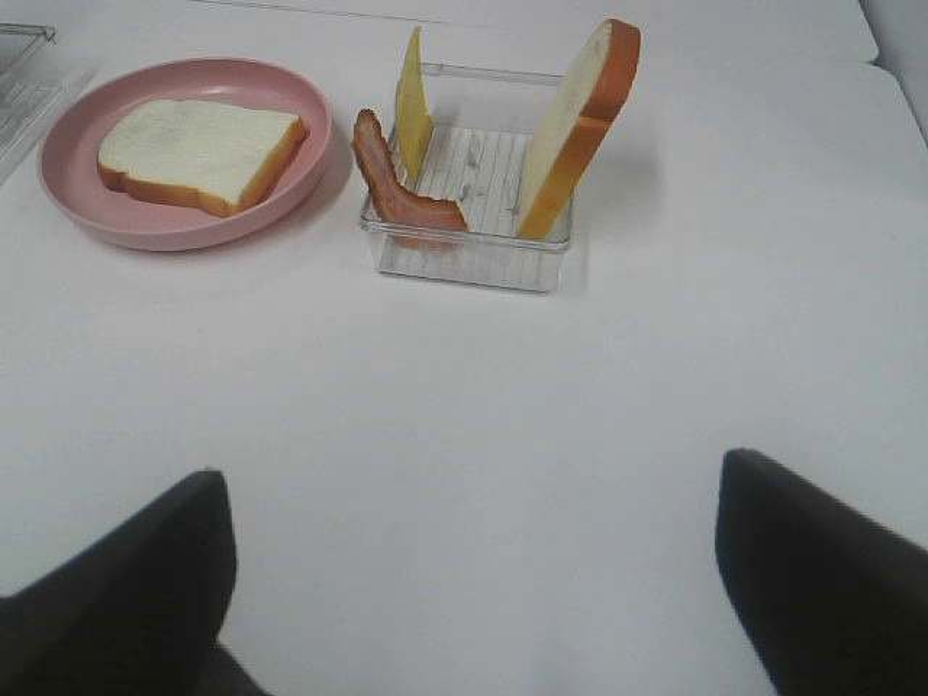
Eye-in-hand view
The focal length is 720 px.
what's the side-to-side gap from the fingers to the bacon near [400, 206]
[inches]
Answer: 1.3 in left
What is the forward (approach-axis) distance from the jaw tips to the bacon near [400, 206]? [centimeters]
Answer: 36.2 cm
